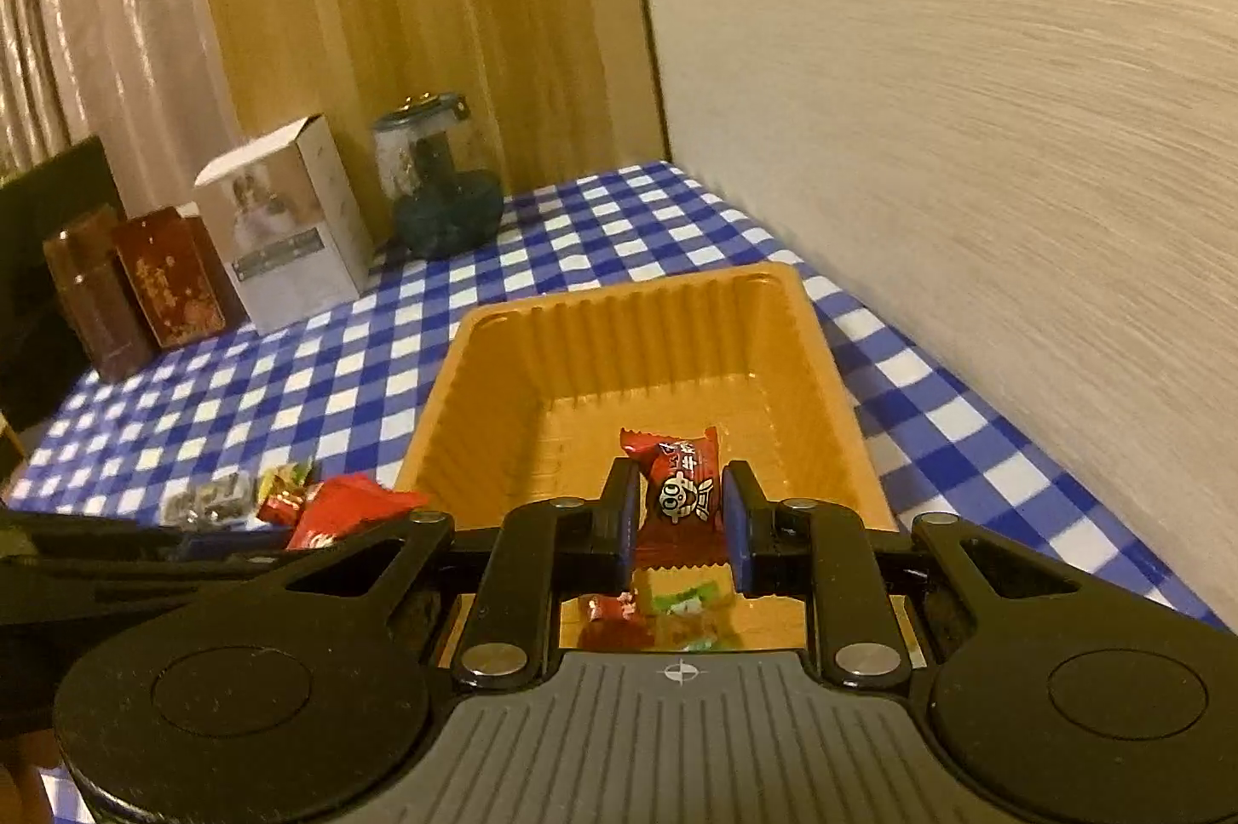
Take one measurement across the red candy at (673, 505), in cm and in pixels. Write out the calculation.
True size: about 3.0 cm
Endpoints: (668, 436), (679, 566)
Size in the image = sqrt((679 - 668)^2 + (566 - 436)^2) = 130 px
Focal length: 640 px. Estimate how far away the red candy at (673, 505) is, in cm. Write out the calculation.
Distance from the camera = focal length * true size / size in the image = 640 * 3.0 / 130 = 14.8 cm
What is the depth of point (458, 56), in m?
0.657
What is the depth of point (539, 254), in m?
0.616
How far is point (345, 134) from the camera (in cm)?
64.6
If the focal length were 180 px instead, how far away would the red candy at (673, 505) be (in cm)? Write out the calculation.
Distance from the camera = focal length * true size / size in the image = 180 * 3.0 / 130 = 4.2 cm
